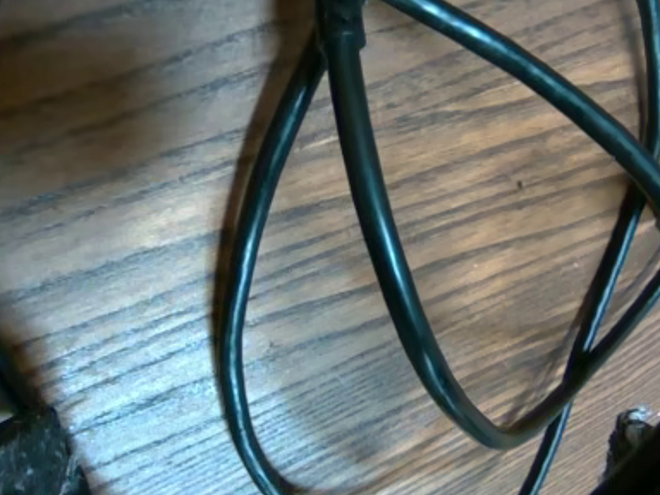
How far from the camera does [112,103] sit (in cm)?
9.0

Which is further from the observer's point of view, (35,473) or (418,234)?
(418,234)

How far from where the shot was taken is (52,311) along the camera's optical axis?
0.322 feet

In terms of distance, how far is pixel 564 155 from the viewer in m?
0.139

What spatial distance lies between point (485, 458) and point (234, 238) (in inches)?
4.44

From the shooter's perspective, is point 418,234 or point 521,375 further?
point 521,375

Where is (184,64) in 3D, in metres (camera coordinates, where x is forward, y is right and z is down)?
(0.093, -0.024, -0.030)

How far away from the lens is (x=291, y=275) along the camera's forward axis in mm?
116

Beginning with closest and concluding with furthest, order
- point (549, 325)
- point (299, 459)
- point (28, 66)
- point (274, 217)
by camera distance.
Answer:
point (28, 66), point (274, 217), point (299, 459), point (549, 325)

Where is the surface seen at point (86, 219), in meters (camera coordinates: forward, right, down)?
(0.095, -0.041, -0.005)

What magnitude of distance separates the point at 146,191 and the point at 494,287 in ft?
0.296

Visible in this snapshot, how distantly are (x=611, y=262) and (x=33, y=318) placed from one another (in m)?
0.147

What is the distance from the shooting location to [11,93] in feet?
0.275

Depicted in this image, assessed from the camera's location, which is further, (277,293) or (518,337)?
(518,337)

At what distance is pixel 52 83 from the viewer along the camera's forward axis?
0.281ft

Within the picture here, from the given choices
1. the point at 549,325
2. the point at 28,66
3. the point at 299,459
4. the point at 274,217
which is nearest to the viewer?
the point at 28,66

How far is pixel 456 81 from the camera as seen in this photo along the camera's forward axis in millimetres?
117

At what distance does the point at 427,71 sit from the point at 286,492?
102 millimetres

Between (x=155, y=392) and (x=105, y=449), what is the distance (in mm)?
15

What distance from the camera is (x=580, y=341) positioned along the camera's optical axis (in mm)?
167

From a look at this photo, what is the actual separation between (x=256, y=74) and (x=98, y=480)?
0.283ft

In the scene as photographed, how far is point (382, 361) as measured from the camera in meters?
0.137

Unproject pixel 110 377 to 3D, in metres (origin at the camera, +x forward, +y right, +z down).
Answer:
(0.107, -0.042, 0.025)
